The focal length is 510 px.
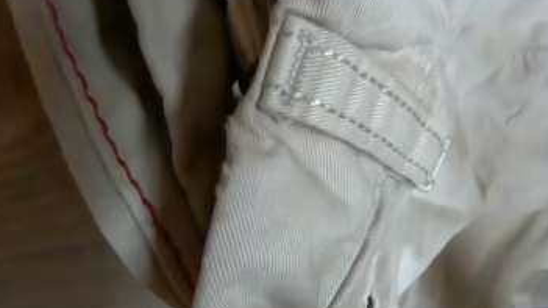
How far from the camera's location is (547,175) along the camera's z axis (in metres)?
0.333

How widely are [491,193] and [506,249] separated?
39 mm

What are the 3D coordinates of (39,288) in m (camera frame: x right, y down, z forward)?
(-0.122, 0.070, 0.258)

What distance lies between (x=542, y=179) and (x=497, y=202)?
36 mm

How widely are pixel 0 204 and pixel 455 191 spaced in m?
0.255

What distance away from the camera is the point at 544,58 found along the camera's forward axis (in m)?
0.319

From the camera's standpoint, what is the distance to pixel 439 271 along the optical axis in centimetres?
31.9

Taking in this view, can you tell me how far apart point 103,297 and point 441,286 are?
0.205 m

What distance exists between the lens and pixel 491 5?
0.991 feet

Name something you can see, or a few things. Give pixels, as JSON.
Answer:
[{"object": "shorts", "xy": [422, 249]}]

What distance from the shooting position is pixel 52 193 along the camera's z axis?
253 mm

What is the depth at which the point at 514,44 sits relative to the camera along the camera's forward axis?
0.312 meters

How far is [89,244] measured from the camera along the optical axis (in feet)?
0.862

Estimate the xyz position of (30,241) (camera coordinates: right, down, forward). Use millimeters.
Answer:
(-124, 45, 253)

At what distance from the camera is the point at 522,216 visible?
32.9cm
